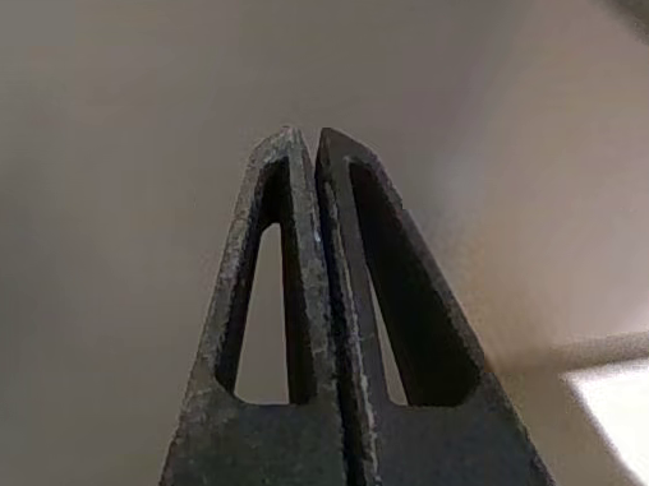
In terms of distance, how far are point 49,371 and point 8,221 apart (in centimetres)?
22.4

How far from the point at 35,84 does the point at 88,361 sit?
14.25 inches

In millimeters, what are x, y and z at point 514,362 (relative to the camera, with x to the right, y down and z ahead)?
(305, 194, 1402)

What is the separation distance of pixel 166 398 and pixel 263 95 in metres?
0.412

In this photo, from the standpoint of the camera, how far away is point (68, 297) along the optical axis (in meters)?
0.822

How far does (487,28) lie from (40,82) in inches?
15.89

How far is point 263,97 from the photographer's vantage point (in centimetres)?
73.3

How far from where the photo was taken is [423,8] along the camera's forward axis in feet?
2.377

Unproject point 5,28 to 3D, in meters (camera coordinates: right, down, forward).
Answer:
(-0.247, -0.165, 0.606)

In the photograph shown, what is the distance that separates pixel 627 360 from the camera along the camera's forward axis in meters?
1.468

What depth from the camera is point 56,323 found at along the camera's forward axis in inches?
33.18

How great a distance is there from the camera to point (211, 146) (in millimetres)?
751

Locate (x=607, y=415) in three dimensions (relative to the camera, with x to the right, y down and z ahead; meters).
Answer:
(0.443, 0.271, 1.379)

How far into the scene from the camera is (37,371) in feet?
2.894

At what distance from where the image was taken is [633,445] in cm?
134.0

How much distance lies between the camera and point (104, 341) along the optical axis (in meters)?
0.883

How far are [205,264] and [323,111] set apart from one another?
20.0cm
